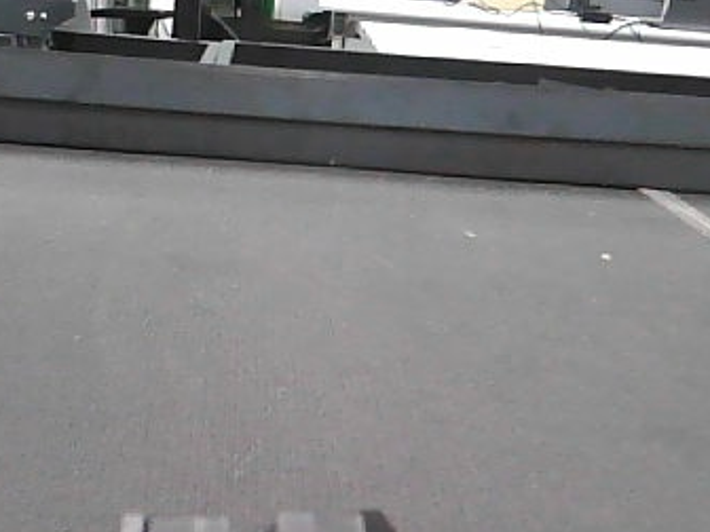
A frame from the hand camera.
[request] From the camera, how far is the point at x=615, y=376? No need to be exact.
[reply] 59 centimeters or so.
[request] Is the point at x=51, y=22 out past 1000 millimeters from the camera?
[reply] yes
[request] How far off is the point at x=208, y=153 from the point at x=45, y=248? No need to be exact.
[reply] ~28 centimeters
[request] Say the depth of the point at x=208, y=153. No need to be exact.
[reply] 93 centimeters from the camera.
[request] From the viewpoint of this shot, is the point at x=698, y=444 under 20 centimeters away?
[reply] no
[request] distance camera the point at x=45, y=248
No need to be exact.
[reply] 68 centimeters, roughly.
